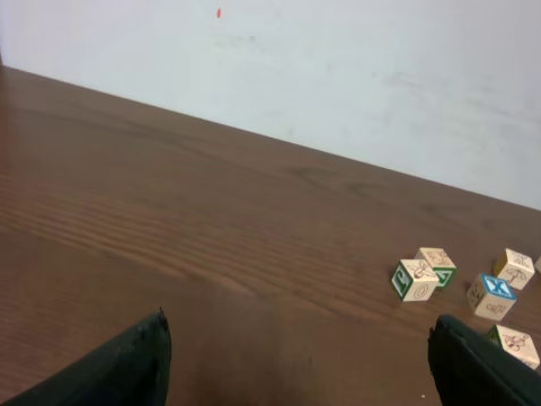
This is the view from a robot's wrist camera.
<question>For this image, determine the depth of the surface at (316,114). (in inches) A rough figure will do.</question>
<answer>22</answer>
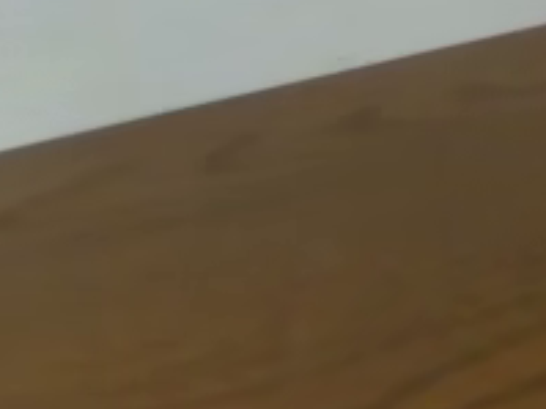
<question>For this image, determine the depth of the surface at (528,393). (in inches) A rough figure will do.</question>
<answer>13</answer>
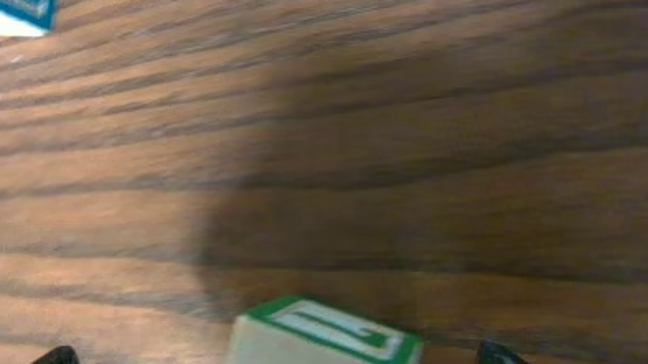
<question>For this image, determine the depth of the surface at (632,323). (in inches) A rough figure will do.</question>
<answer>4</answer>
